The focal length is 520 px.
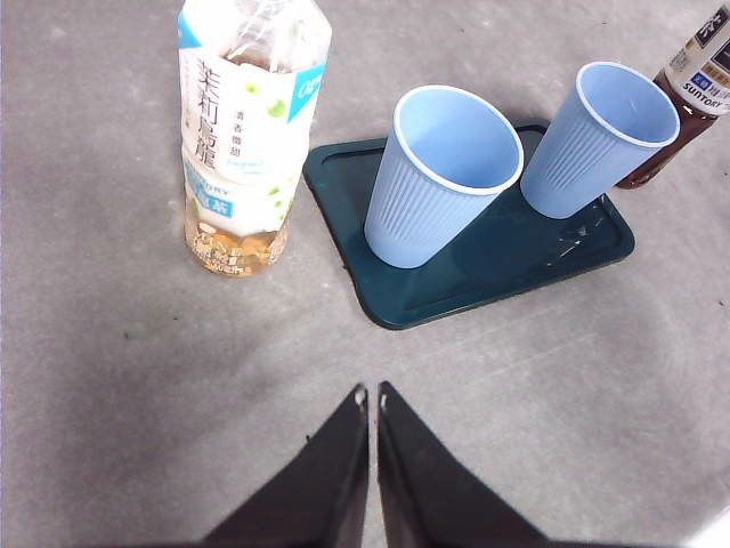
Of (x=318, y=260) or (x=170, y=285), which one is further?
(x=318, y=260)

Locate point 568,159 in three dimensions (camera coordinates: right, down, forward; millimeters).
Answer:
(149, -88, 397)

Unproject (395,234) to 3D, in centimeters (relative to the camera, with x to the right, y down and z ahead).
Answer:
(1.4, -2.7, 34.6)

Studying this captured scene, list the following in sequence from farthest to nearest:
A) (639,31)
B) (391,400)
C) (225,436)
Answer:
(639,31)
(225,436)
(391,400)

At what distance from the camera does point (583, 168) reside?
1.294 feet

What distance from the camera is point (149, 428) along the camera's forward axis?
286 mm

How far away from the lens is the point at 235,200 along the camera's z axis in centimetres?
27.0

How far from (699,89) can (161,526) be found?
1.552 ft

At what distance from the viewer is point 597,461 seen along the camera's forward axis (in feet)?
1.167

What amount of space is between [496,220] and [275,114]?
0.841ft

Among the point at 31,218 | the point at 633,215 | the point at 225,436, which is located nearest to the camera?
the point at 225,436

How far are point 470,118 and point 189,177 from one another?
179mm

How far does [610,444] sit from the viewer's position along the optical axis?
14.38 inches

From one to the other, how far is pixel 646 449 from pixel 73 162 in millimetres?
445

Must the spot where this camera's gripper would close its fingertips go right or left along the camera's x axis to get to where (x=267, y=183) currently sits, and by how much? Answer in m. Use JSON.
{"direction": "left", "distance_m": 0.055}

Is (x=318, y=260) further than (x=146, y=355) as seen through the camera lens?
Yes

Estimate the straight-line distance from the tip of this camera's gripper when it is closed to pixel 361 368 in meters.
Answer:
0.219

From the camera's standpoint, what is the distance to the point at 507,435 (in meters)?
0.346

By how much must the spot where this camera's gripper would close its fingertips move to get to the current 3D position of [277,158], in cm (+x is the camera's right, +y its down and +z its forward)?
(-4.7, -8.6, 12.6)

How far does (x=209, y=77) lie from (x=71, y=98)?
22.8cm

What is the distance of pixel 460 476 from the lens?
8.1 cm

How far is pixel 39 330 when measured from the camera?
29.4cm

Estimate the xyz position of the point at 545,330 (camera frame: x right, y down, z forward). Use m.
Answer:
(0.132, 0.043, 0.398)

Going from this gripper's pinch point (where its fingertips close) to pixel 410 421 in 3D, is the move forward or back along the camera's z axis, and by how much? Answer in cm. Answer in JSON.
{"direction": "back", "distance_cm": 2.3}

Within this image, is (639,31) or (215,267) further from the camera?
(639,31)

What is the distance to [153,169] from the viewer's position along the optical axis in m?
0.366

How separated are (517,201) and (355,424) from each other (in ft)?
1.268
